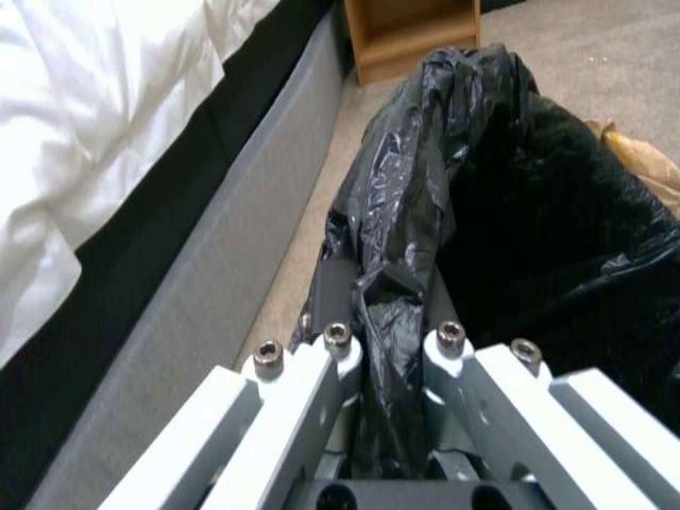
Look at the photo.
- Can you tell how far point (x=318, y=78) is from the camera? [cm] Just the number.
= 96.3
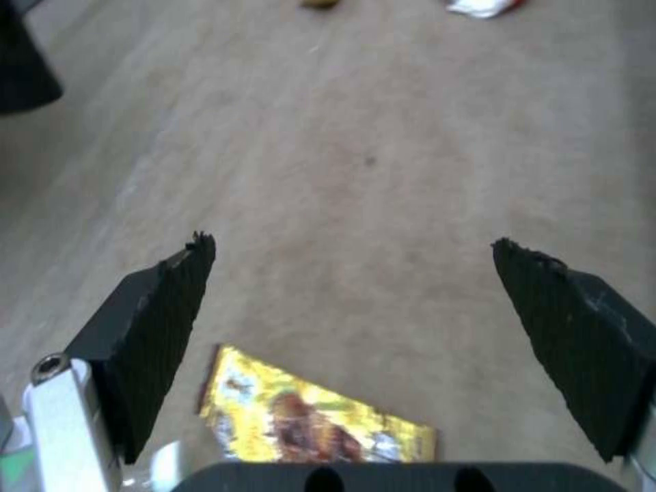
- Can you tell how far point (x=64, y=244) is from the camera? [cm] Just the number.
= 42.0
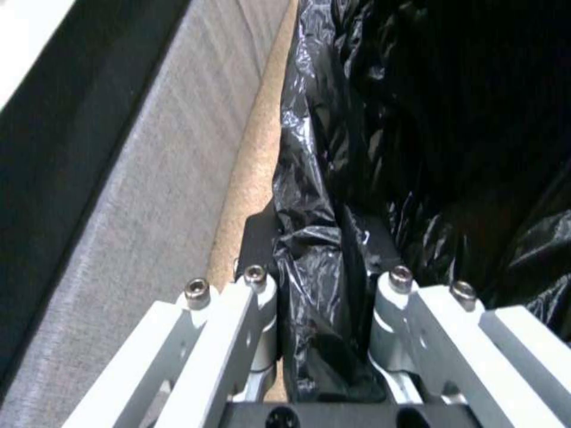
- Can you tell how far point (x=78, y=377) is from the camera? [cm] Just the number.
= 25.0
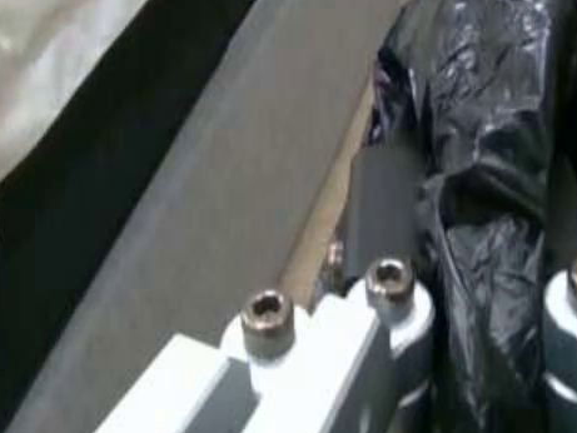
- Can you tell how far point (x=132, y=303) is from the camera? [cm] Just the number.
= 54.1
